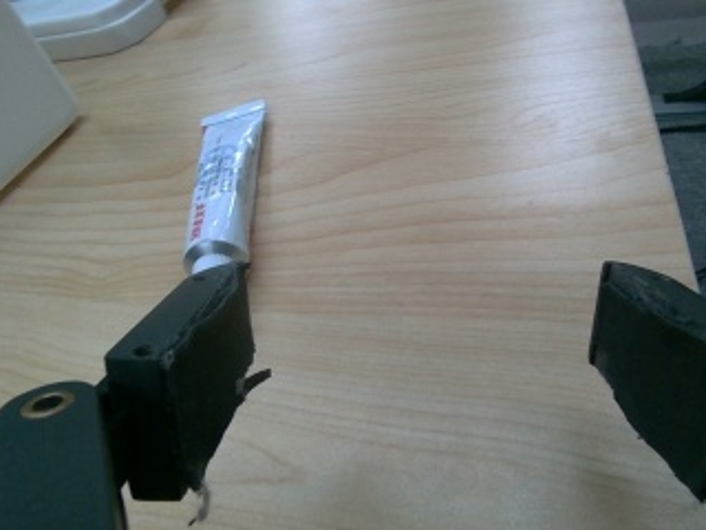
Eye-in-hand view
For my depth test, please say which of the spot at pixel (484, 305) and the spot at pixel (98, 71) is the farther object. Return JSON.
Answer:
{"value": "spot at pixel (98, 71)"}
For my depth test, please say which of the spot at pixel (418, 500) and the spot at pixel (660, 398) is the farther object. Return JSON.
Answer:
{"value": "spot at pixel (418, 500)"}
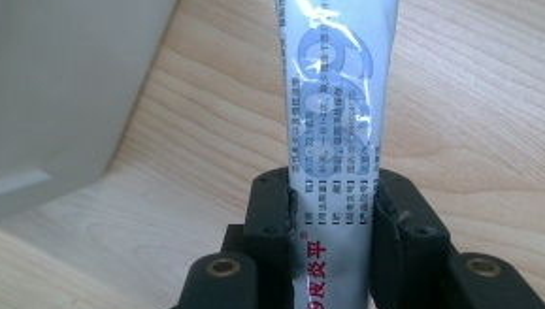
For my depth test, please say which of the spot at pixel (517, 98) and the spot at pixel (363, 179) is the farther object. Return JSON.
Answer:
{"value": "spot at pixel (517, 98)"}
For my depth test, please say which of the spot at pixel (185, 272) and the spot at pixel (491, 83) is the farther object. Return JSON.
Answer:
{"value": "spot at pixel (185, 272)"}
